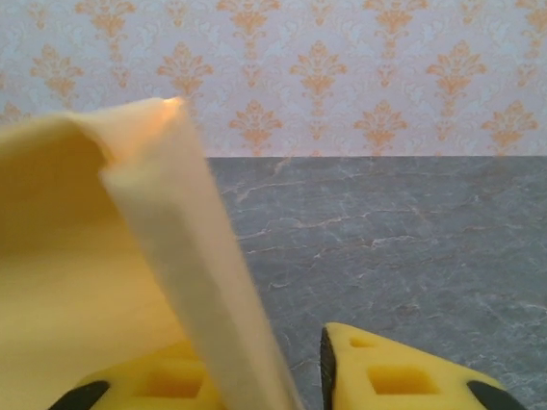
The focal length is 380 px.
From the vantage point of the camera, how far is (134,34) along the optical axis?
0.386m

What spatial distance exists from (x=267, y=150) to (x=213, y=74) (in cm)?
10.5

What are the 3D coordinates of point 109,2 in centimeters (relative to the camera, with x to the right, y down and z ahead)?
(-16.2, -20.0, 37.0)

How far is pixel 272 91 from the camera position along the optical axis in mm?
408

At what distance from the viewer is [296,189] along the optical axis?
383mm

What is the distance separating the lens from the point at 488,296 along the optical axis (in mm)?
260

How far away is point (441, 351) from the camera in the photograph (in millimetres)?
227

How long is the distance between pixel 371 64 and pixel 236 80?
143 mm

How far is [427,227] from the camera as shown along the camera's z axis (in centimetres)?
32.5

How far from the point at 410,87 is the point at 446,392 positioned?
38.8 centimetres

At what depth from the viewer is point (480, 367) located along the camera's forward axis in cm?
21.7

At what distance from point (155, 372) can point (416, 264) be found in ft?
0.840

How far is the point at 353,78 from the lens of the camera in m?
0.394

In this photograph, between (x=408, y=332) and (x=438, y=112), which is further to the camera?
(x=438, y=112)

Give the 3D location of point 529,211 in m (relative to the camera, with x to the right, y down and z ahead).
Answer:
(0.237, 0.006, 0.338)

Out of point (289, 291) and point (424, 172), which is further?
point (424, 172)

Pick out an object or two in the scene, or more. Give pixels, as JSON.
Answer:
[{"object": "paper box", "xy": [62, 250]}]
